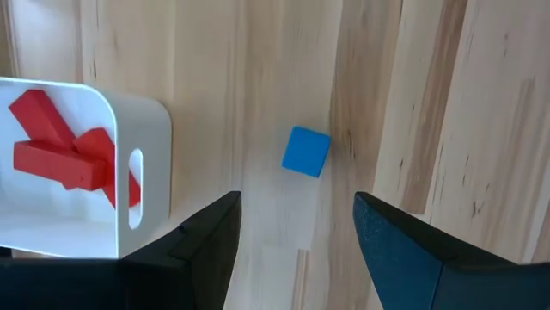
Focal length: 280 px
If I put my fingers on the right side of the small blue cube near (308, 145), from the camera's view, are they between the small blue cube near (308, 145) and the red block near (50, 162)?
no
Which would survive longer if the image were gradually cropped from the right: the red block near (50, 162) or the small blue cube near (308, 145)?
the red block
